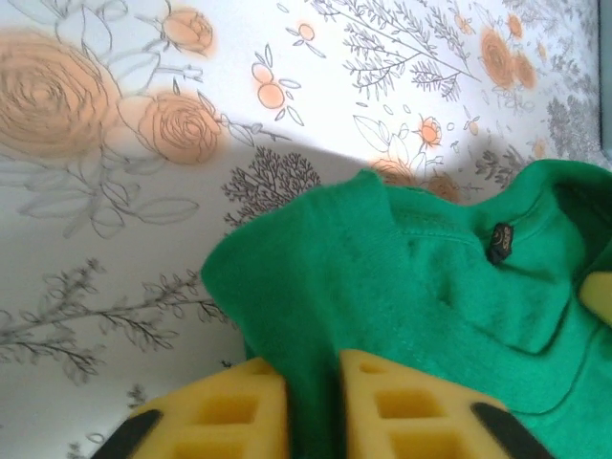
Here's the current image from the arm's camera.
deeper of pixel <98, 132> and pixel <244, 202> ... Pixel <244, 202>.
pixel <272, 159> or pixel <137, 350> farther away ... Pixel <272, 159>.
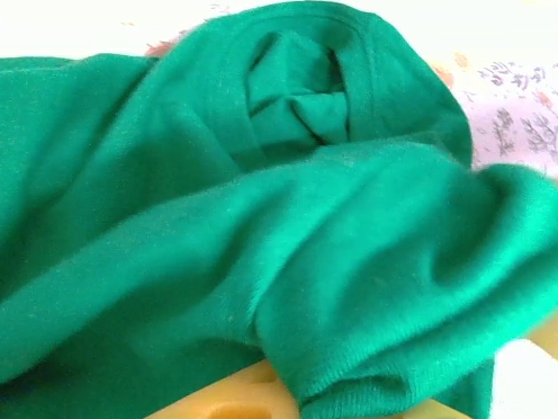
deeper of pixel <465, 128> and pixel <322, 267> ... Pixel <465, 128>.
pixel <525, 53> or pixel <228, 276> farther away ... Pixel <525, 53>.
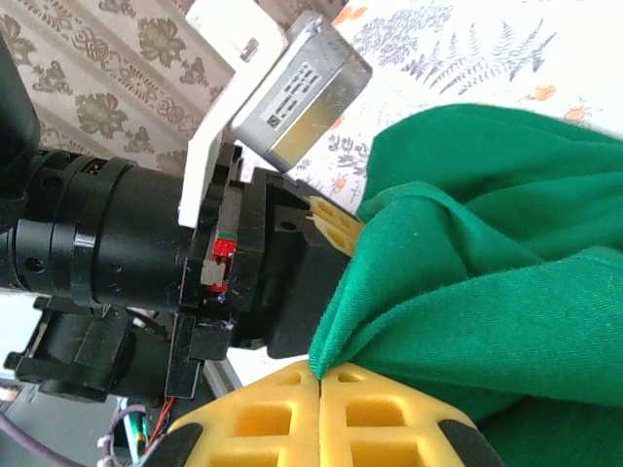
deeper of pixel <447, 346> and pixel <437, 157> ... Pixel <437, 157>.
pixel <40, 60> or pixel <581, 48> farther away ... Pixel <40, 60>.
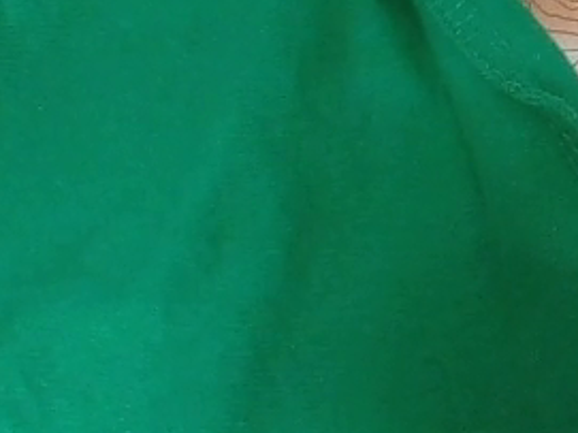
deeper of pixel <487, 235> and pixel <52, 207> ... Pixel <52, 207>.
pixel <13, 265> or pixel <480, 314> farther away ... Pixel <13, 265>.
